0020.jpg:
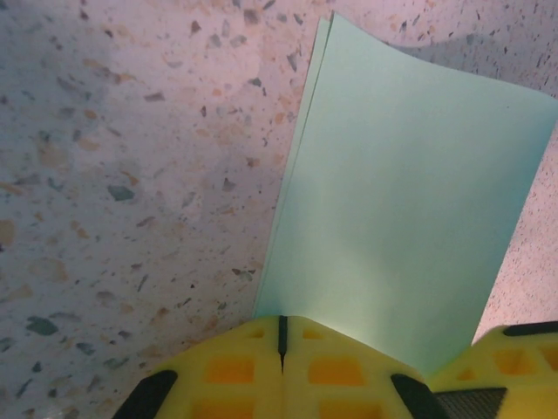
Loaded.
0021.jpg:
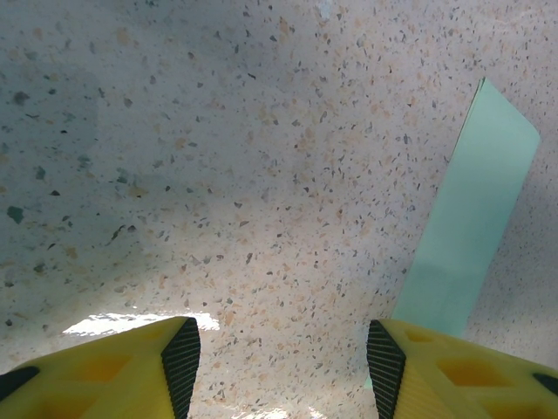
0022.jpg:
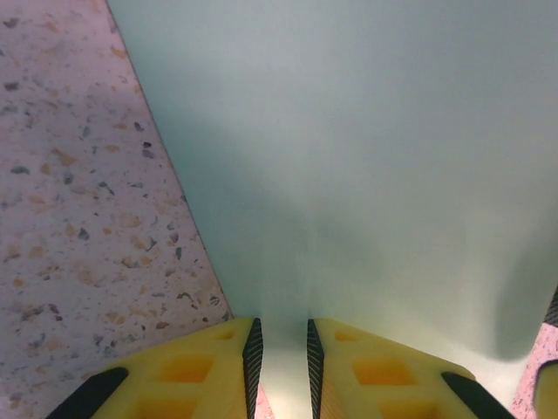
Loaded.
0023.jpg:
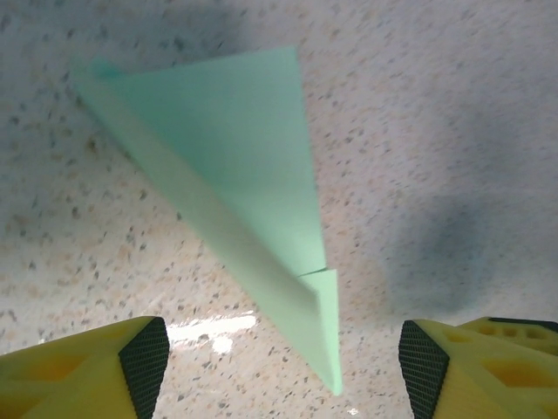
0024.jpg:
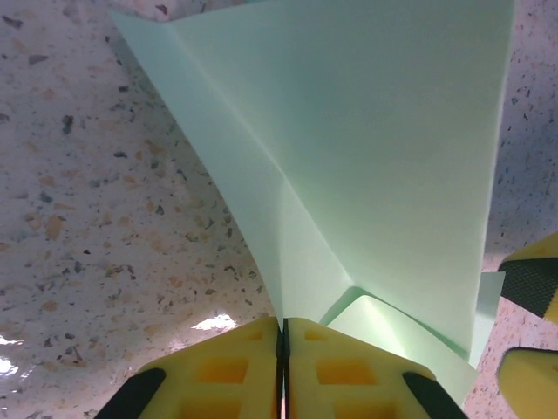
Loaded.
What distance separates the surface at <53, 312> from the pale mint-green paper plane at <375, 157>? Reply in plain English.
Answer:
Somewhere around 104 millimetres.
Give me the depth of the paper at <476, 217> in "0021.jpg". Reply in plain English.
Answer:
226 millimetres, roughly.
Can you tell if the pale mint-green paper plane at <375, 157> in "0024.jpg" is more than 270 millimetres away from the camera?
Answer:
no
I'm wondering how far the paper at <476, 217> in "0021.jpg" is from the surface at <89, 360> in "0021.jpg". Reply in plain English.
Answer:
I'd say 234 millimetres.
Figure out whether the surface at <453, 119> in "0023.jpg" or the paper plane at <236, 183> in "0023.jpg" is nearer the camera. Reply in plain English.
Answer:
The paper plane at <236, 183> in "0023.jpg" is closer to the camera.
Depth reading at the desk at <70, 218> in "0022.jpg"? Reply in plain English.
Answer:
It's roughly 72 millimetres from the lens.
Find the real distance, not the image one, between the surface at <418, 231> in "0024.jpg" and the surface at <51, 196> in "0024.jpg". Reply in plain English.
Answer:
116 millimetres
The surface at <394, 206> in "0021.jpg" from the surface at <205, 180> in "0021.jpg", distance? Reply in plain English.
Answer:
~103 millimetres
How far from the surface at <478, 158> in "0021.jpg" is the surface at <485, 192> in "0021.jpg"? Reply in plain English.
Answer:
The distance is about 28 millimetres.
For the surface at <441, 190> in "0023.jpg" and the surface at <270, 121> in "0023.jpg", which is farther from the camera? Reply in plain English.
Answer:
Looks like the surface at <441, 190> in "0023.jpg".
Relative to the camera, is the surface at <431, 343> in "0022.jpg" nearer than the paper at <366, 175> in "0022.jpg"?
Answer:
no
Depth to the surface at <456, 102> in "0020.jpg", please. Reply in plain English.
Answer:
I'd say 110 millimetres.
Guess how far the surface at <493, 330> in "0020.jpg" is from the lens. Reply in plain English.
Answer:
It's roughly 112 millimetres from the lens.
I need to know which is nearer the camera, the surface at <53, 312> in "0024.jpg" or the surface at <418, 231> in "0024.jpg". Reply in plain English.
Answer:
The surface at <53, 312> in "0024.jpg", I think.
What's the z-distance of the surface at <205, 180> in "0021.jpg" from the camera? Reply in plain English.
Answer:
Looks like 113 millimetres.
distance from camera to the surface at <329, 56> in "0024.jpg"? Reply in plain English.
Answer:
Roughly 102 millimetres from the viewpoint.
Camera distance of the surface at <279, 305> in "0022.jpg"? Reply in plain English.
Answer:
That's 95 millimetres.
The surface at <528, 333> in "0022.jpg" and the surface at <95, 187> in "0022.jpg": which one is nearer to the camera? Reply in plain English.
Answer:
The surface at <95, 187> in "0022.jpg" is closer.
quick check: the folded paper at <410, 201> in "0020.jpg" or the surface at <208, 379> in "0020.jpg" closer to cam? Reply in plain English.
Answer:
Pretty sure it's the surface at <208, 379> in "0020.jpg".
